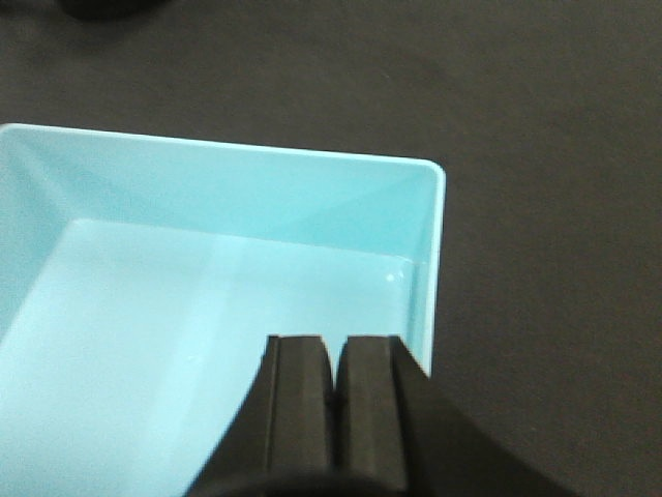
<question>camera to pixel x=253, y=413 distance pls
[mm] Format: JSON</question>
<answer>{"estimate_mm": 85}</answer>
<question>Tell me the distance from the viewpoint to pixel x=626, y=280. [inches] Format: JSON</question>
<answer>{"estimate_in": 14.9}</answer>
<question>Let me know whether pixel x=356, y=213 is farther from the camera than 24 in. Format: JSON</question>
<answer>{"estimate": false}</answer>
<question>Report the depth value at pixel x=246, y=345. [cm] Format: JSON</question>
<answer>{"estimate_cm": 36.3}</answer>
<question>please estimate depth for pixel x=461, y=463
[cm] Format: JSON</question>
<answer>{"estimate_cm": 7.2}</answer>
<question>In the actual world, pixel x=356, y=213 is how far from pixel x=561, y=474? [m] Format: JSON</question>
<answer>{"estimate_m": 0.207}</answer>
